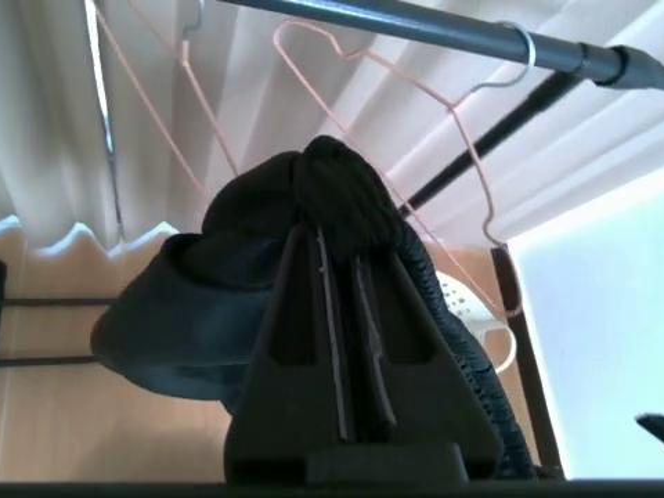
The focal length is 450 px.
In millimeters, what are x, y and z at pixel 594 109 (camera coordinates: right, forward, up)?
(594, 1076, 317)

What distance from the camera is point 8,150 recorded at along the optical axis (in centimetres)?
89.7

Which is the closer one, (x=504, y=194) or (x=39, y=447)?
(x=39, y=447)

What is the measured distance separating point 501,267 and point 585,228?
0.40 metres

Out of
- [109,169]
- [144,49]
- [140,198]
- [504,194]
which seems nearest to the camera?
[144,49]

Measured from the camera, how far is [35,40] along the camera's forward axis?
709 millimetres

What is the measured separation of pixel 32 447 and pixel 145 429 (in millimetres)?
283

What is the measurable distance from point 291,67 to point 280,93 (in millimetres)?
114

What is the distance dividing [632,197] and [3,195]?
1820mm

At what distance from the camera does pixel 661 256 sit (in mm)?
1382

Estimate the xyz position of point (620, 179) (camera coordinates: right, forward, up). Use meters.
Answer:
(0.869, 1.435, 0.212)

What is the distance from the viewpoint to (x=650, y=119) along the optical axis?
3.764 feet

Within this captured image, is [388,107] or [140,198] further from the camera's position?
[140,198]

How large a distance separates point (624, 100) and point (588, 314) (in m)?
0.80

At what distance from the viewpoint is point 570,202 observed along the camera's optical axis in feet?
5.18

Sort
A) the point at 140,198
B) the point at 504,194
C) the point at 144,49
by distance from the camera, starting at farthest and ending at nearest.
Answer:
the point at 504,194, the point at 140,198, the point at 144,49

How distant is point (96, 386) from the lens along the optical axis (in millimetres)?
1239

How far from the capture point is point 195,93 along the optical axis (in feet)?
2.85

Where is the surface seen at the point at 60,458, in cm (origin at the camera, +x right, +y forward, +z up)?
(-71.6, 114.6, -55.3)

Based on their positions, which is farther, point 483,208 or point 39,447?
point 483,208

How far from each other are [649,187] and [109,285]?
5.427ft

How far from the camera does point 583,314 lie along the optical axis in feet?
5.26

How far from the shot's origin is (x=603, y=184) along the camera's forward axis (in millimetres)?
1469
